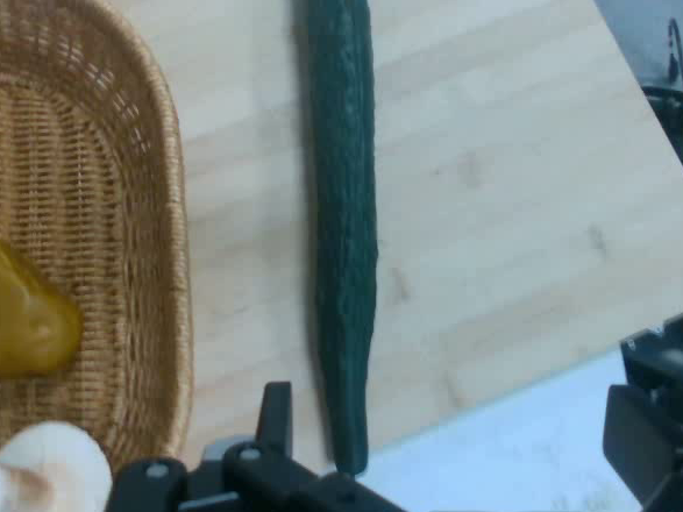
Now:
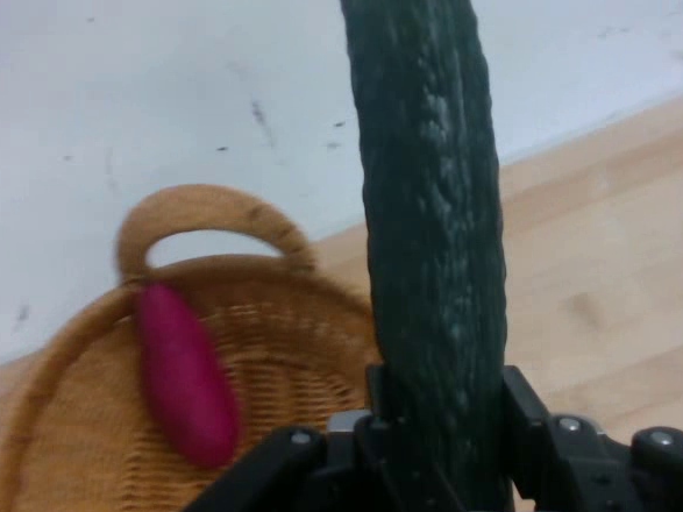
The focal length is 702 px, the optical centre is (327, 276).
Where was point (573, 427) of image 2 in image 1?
on the gripper
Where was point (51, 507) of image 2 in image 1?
out of view
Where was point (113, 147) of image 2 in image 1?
out of view
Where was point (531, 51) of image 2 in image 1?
out of view
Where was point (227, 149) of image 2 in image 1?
out of view
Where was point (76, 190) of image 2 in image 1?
out of view
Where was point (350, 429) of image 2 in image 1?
on the gripper
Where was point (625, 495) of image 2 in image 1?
on the gripper
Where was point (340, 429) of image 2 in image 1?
on the gripper
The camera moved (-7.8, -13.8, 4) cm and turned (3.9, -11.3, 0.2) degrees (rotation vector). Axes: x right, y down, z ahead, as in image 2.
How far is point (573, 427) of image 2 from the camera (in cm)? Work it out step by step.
Same point in image 1: it moves with the camera, so can't triangulate
Depth ≈ 13.6 cm
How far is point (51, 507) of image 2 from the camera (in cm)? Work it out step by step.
Same point in image 1: out of view, so can't triangulate
Depth ≈ 37.9 cm
